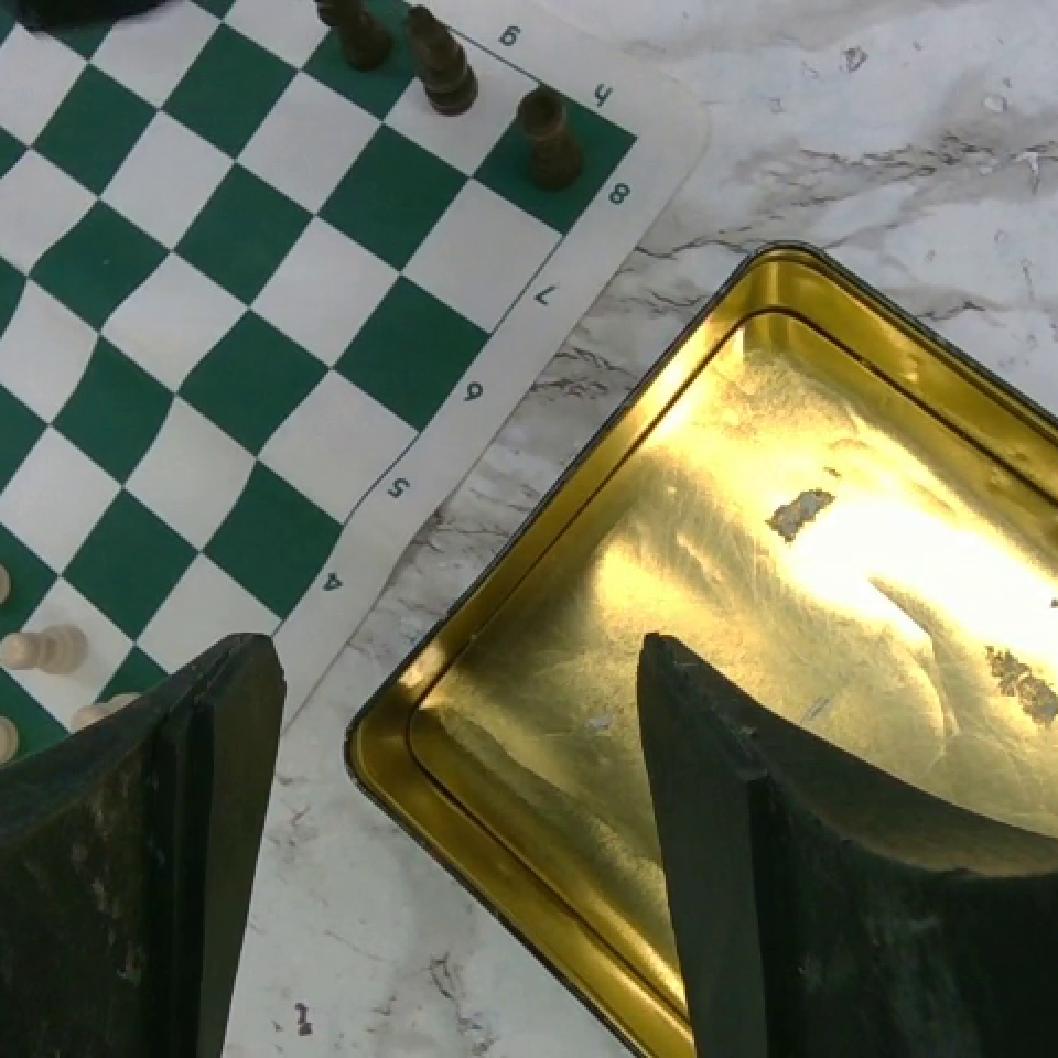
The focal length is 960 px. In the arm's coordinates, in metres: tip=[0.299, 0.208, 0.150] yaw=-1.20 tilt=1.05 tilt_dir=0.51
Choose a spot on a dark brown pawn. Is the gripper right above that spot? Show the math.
Dark brown pawn: at (439, 56)
Going straight down, the gripper lands at: (574, 673)
Gap right in the picture ≈ -0.031 m
Gap up in the picture ≈ 0.177 m
Picture right, in the arm's axes = (cos(yaw), sin(yaw)) = (cos(-1.20), sin(-1.20)) = (0.362, -0.932)
Picture up, in the arm's axes = (-sin(yaw), cos(yaw)) = (0.932, 0.362)
Move = gap right * picture right + gap up * picture up = -0.031 * (0.362, -0.932) + 0.177 * (0.932, 0.362) = (0.154, 0.093) m
Target = tip + move = (0.299, 0.208) + (0.154, 0.093) = (0.453, 0.301) m
Distance to move = sqrt(0.154^2 + 0.093^2) = 0.180 m
Lined up (within 0.02 m)? 0.180 >= 0.02, so no
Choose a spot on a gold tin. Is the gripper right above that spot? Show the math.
Gold tin: at (829, 508)
Going straight down, the gripper lands at: (574, 673)
Gap right in the picture ≈ 0.072 m
Gap up in the picture ≈ 0.045 m
Picture right, in the arm's axes = (cos(yaw), sin(yaw)) = (cos(-1.20), sin(-1.20)) = (0.362, -0.932)
Picture up, in the arm's axes = (-sin(yaw), cos(yaw)) = (0.932, 0.362)
Move = gap right * picture right + gap up * picture up = 0.072 * (0.362, -0.932) + 0.045 * (0.932, 0.362) = (0.068, -0.051) m
Target = tip + move = (0.299, 0.208) + (0.068, -0.051) = (0.367, 0.157) m
Distance to move = sqrt(0.068^2 + (-0.051)^2) = 0.085 m
Lined up (within 0.02 m)? 0.085 >= 0.02, so no
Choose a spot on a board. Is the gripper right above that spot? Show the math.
Board: at (128, 263)
Going straight down, the gripper lands at: (574, 673)
Gap right in the picture ≈ -0.149 m
Gap up in the picture ≈ 0.139 m
Picture right, in the arm's axes = (cos(yaw), sin(yaw)) = (cos(-1.20), sin(-1.20)) = (0.362, -0.932)
Picture up, in the arm's axes = (-sin(yaw), cos(yaw)) = (0.932, 0.362)
Move = gap right * picture right + gap up * picture up = -0.149 * (0.362, -0.932) + 0.139 * (0.932, 0.362) = (0.076, 0.189) m
Target = tip + move = (0.299, 0.208) + (0.076, 0.189) = (0.375, 0.397) m
Distance to move = sqrt(0.076^2 + 0.189^2) = 0.204 m
Lined up (within 0.02 m)? 0.204 >= 0.02, so no
